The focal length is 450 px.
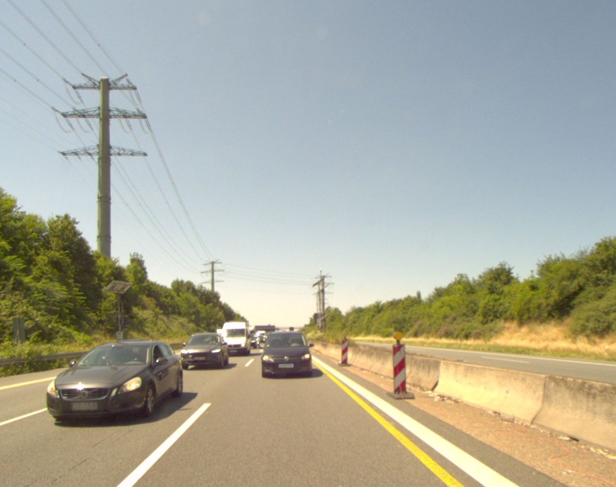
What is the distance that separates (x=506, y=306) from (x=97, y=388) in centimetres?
5840

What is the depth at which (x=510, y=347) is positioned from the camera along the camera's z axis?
4121cm

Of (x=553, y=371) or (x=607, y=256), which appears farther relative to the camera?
(x=607, y=256)

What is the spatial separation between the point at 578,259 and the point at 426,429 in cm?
4718

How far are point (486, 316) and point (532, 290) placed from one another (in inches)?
307

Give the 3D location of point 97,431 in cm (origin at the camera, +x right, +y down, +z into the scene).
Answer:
(-373, 327, 727)

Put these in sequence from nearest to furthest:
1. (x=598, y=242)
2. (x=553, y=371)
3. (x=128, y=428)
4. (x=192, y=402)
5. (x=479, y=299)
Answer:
(x=128, y=428)
(x=192, y=402)
(x=553, y=371)
(x=598, y=242)
(x=479, y=299)

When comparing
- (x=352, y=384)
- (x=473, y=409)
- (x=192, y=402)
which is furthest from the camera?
(x=352, y=384)

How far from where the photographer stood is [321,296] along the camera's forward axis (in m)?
42.5

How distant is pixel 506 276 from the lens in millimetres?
61101

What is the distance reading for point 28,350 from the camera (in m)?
21.2

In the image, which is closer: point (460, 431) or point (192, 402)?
point (460, 431)

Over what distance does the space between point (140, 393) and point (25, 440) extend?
6.48ft

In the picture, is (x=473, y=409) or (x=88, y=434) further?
(x=473, y=409)

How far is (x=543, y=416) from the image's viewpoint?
6.74m

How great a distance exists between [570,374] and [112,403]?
60.2 feet

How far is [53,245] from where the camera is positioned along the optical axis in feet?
143

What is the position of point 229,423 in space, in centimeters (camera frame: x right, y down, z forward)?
(-147, 334, 788)

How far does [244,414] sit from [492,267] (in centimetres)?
7023

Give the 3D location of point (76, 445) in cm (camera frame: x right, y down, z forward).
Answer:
(-365, 312, 640)

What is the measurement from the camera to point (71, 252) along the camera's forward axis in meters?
45.1

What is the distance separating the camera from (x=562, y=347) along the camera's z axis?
3429 cm

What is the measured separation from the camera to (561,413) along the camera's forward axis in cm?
635
